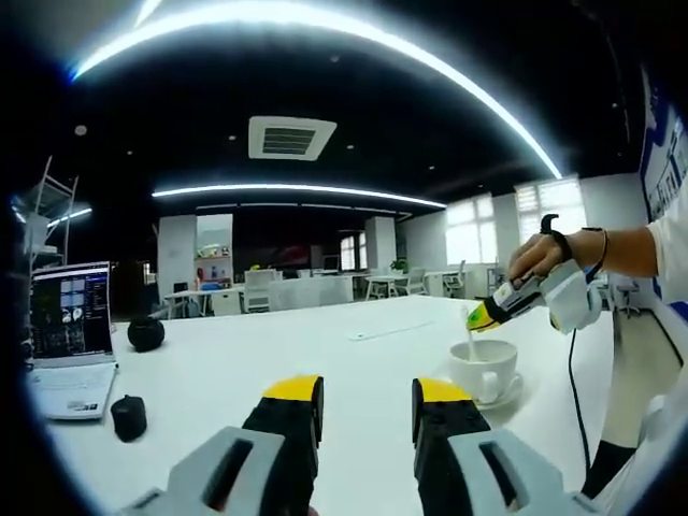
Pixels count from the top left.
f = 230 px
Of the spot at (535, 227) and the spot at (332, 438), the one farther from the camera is the spot at (535, 227).
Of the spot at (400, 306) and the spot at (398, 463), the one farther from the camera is the spot at (400, 306).
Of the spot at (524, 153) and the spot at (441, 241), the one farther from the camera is the spot at (441, 241).
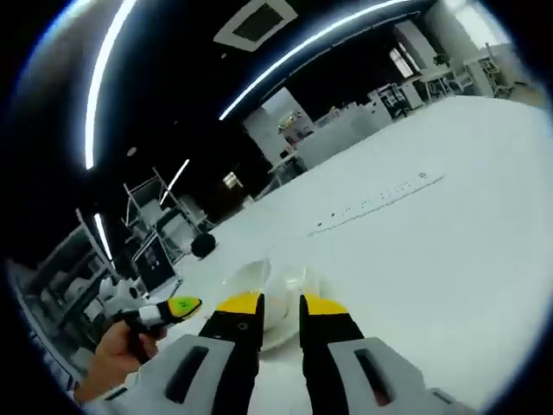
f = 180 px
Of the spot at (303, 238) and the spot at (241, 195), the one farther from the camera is the spot at (241, 195).
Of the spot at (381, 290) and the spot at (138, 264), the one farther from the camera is the spot at (138, 264).
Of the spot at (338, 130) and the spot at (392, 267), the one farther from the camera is the spot at (338, 130).
